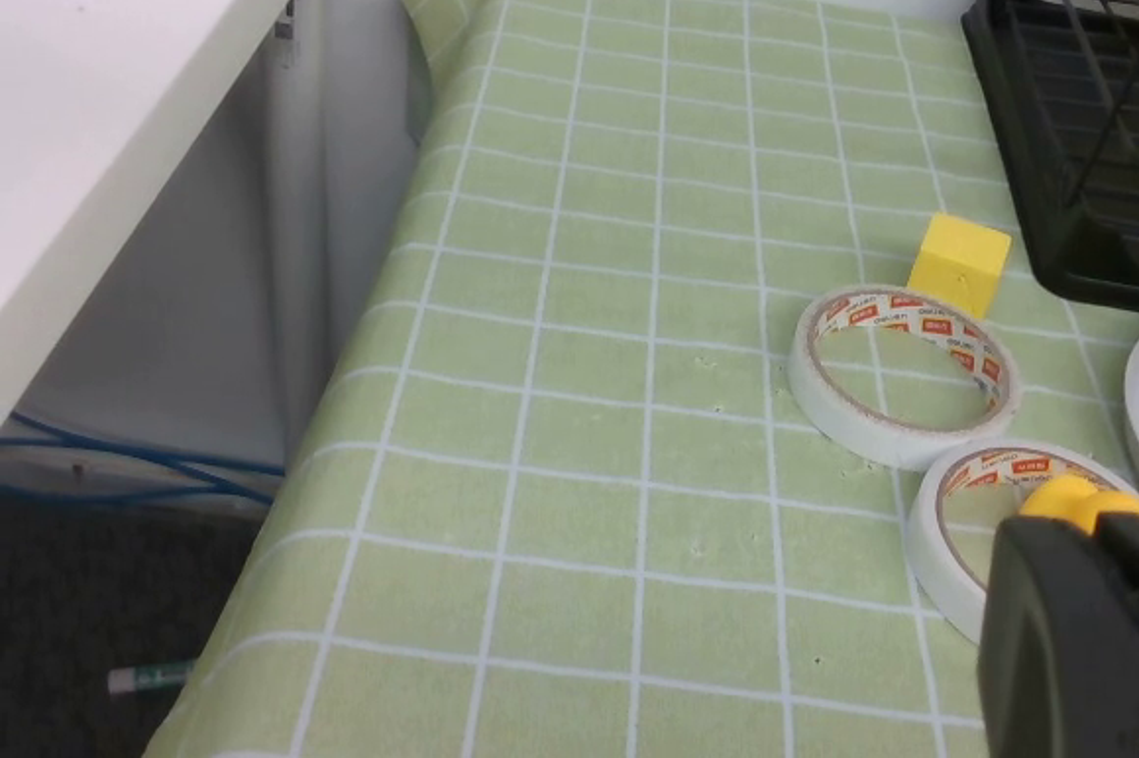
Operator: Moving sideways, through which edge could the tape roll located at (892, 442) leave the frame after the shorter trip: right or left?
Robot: right
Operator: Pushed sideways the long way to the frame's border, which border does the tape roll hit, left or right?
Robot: left
